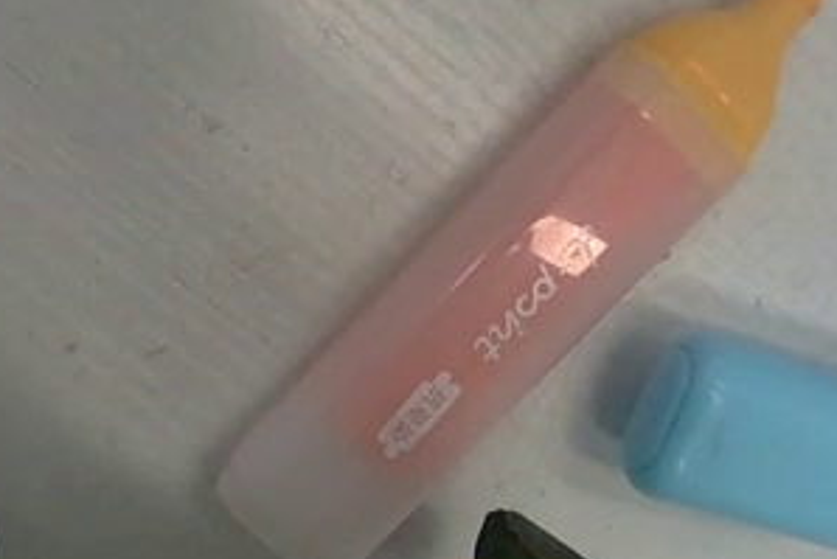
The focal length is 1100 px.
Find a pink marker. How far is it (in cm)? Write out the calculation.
Position in the image: (647, 144)
Endpoints: (480, 182), (609, 308)
Span in pixels = √((609 − 480)² + (308 − 182)²) = 180 px
True span ≈ 2.3 cm
Distance = focal length × true span / span in pixels = 1100 × 2.3 / 180 = 14.1 cm
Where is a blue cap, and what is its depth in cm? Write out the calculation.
Position in the image: (754, 433)
Endpoints: (759, 523), (810, 359)
Span in pixels = √((810 − 759)² + (523 − 359)²) = 172 px
True span ≈ 2.3 cm
Distance = focal length × true span / span in pixels = 1100 × 2.3 / 172 = 14.7 cm
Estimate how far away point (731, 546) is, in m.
0.169
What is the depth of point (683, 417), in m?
0.144
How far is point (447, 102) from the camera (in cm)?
14.4
